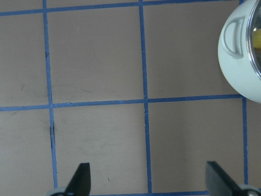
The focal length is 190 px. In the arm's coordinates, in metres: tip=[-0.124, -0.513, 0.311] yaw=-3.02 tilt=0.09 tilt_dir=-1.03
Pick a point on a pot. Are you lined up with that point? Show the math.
Pot: at (236, 60)
Where the gripper would land: (141, 119)
Offset right in the image ≈ 0.181 m
Offset up in the image ≈ 0.124 m
Image right, in the arm's axes = (cos(yaw), sin(yaw)) = (cos(-3.02), sin(-3.02)) = (-0.993, -0.121)
Image up, in the arm's axes = (-sin(yaw), cos(yaw)) = (0.121, -0.993)
Move = offset right · image right + offset up · image up = 0.181 · (-0.993, -0.121) + 0.124 · (0.121, -0.993) = (-0.165, -0.145) m
Goal = tip + move = (-0.124, -0.513) + (-0.165, -0.145) = (-0.289, -0.658) m
Distance to move = √((-0.165)² + (-0.145)²) = 0.220 m
Lined up (within 0.02 m)? 0.220 ≥ 0.02, so no
